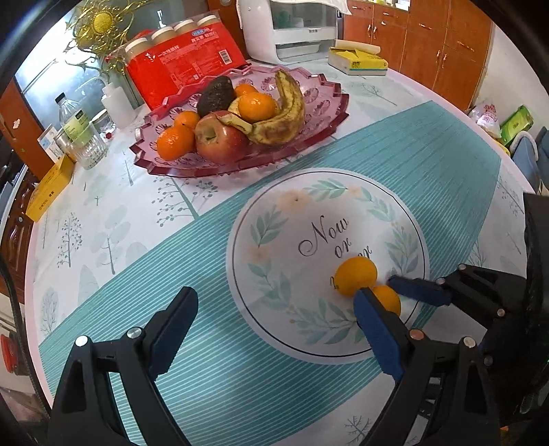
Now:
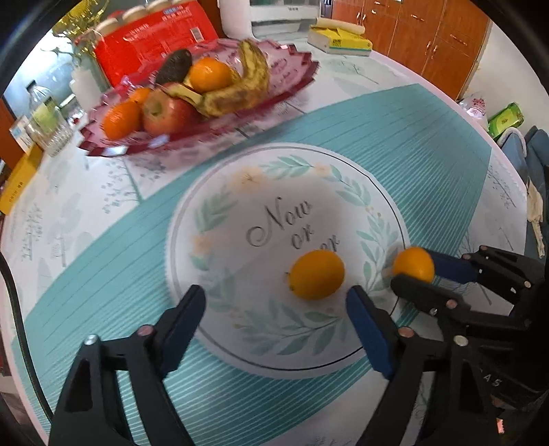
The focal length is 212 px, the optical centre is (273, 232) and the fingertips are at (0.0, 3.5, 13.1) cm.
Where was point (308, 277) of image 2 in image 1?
[351, 278]
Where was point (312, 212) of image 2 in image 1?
[349, 228]
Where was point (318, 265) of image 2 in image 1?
[356, 269]
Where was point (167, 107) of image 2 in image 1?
[220, 134]
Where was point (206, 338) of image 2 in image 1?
[265, 333]
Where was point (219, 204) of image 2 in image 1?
[271, 221]
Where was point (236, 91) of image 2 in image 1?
[280, 121]
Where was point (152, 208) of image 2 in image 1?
[209, 223]
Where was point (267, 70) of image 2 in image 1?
[302, 99]
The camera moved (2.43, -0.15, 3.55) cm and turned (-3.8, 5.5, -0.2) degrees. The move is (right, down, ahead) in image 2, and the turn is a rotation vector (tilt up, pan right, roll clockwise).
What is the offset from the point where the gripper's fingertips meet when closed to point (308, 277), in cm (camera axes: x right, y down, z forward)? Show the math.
In image 1: (351, 278)
Lens distortion: too large to triangulate
Depth by eye: about 12.1 cm
Right of the camera = (x - centre x) * depth / focal length = (308 - 273) * 12.1 / 212 = 2.0 cm
Down from the camera = (y - centre y) * depth / focal length = (277 - 232) * 12.1 / 212 = 2.6 cm
From the fingertips = (right, down, depth) - fingertips = (2.0, 2.6, 12.1) - (0.0, 3.5, 13.1) = (2.0, -0.9, -1.0) cm
Between the fingers? maybe
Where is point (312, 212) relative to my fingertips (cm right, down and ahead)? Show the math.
In image 1: (349, 228)
Lens distortion: too large to triangulate
Depth by eye: about 16.8 cm
Right of the camera = (x - centre x) * depth / focal length = (312 - 273) * 16.8 / 212 = 3.1 cm
Down from the camera = (y - centre y) * depth / focal length = (212 - 232) * 16.8 / 212 = -1.6 cm
From the fingertips = (right, down, depth) - fingertips = (3.1, -1.6, 16.8) - (0.0, 3.5, 13.1) = (3.1, -5.1, 3.7) cm
Between the fingers? no
